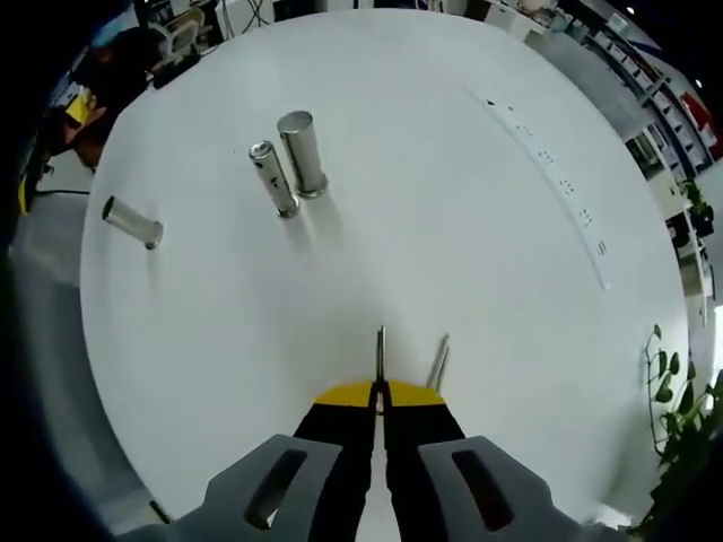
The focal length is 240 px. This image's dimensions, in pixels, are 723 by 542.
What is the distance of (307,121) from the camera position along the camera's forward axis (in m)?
0.103

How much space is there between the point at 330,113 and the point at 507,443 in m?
0.324

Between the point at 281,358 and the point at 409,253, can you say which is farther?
the point at 409,253

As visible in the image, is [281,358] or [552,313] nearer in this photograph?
[281,358]

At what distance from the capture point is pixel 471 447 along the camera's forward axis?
51 mm

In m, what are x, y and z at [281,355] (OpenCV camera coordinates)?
(-0.058, 0.050, 0.138)

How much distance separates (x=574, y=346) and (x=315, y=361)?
0.221 meters

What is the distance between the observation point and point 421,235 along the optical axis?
0.163 m

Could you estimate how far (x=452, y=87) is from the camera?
215 millimetres

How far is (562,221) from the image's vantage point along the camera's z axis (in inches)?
7.22

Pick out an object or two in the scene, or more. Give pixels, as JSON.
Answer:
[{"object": "cotter pin", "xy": [381, 355]}]

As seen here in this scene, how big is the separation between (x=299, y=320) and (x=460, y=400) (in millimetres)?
120

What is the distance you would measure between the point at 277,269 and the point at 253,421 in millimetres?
107

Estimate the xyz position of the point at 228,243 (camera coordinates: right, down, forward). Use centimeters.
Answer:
(-10.5, -2.4, 15.0)

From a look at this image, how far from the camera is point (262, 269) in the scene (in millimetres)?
149

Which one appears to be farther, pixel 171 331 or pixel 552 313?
pixel 552 313

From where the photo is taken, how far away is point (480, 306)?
15.6 cm

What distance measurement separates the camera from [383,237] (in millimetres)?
160
